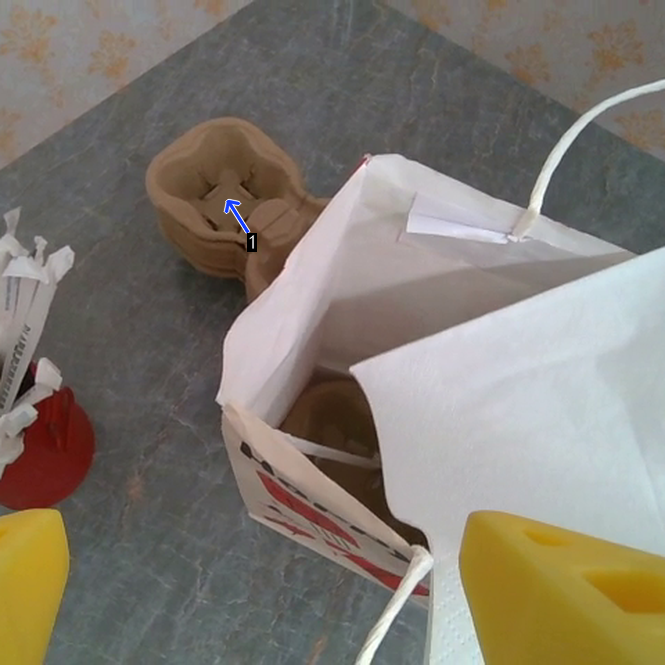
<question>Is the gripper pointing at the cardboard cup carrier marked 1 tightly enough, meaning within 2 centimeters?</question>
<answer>nope</answer>
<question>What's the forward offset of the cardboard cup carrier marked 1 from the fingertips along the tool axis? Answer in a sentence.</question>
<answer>Along where the gripper points, the separation between its tips and the cardboard cup carrier marked 1 is 38.4 centimeters.</answer>
